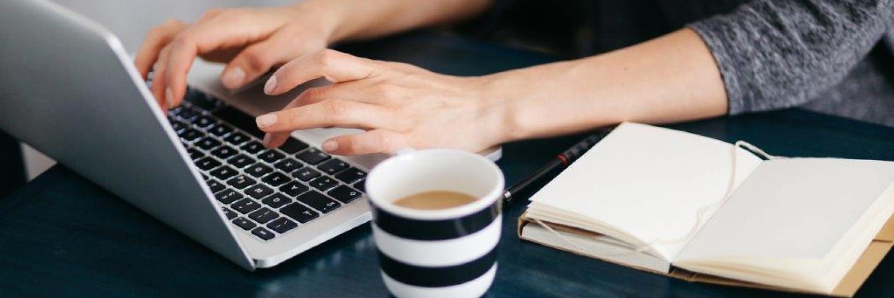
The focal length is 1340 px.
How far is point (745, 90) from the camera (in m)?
1.077
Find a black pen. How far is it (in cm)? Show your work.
Pixel: (555, 163)
Edges: (503, 198), (612, 128)
Apparent size = √((612 - 503)² + (198 - 128)²) = 130 px
Actual size ≈ 9.7 cm
Distance from the camera = focal length × actual size / apparent size = 1340 × 9.7 / 130 = 100.0 cm
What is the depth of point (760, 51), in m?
1.074
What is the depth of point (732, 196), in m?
0.926
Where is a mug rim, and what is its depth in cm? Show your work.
Pixel: (439, 211)
Edges: (367, 190), (501, 187)
Apparent size = √((501 - 367)² + (190 - 187)²) = 134 px
Actual size ≈ 8.0 cm
Distance from the camera = focal length × actual size / apparent size = 1340 × 8.0 / 134 = 80.0 cm
